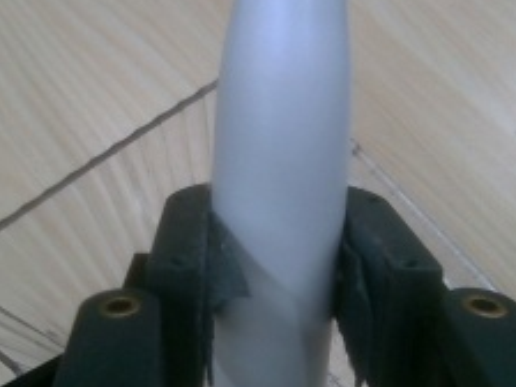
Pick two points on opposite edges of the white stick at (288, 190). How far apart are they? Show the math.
Physical span ≈ 2.3 cm
Edges: (212, 188), (343, 193)
Span in pixels = √((343 - 212)² + (193 - 188)²) = 131 px
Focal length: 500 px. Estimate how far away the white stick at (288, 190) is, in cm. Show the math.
Depth = focal length × physical span / span in pixels = 500 × 2.3 / 131 = 8.8 cm
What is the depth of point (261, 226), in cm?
8.6
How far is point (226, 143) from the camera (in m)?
0.087
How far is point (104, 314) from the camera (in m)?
0.068
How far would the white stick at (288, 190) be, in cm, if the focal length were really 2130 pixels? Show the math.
Depth = focal length × physical span / span in pixels = 2130 × 2.3 / 131 = 37.4 cm
